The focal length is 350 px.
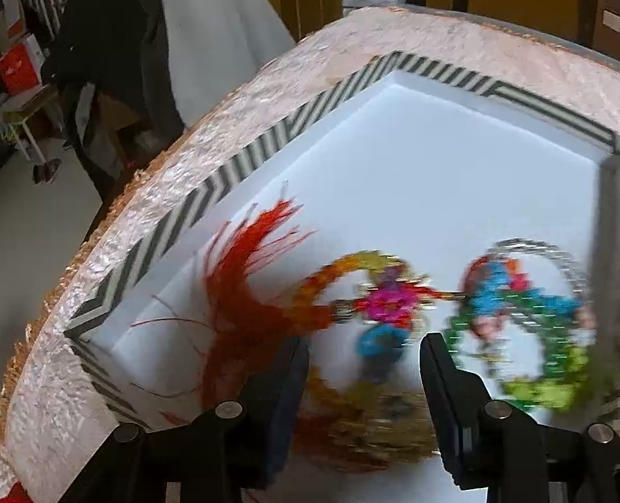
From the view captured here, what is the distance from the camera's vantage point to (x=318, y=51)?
14.92 inches

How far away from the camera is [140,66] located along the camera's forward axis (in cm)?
69.1

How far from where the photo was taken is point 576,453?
53 millimetres

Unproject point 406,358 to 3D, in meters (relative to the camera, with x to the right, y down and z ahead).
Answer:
(0.043, 0.049, 0.149)

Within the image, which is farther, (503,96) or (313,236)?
(503,96)

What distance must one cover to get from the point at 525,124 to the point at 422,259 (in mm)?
173

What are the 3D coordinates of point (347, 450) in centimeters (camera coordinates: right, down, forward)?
(1.3, 8.2, 12.8)

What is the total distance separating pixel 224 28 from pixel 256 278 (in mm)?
721

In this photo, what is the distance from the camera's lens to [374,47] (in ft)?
1.238

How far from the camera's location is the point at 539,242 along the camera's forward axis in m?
0.178

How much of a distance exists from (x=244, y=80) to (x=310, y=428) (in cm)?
82.3

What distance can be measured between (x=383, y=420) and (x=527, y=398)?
0.067m

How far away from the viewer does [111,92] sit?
2.398ft

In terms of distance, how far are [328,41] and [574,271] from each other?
15.66 inches

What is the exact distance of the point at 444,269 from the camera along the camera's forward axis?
17.5cm

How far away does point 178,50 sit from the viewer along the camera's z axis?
0.662m

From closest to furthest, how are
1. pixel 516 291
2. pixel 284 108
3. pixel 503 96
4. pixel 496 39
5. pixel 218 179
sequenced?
pixel 516 291 < pixel 218 179 < pixel 503 96 < pixel 284 108 < pixel 496 39

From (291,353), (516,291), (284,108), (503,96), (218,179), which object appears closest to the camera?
(291,353)

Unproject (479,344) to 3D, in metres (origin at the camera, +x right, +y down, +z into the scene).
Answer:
(0.078, 0.044, 0.148)

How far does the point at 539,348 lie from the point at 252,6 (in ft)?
2.869

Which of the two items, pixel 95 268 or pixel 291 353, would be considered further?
pixel 95 268

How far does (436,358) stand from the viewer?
9.6 cm

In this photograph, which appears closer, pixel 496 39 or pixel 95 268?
pixel 95 268
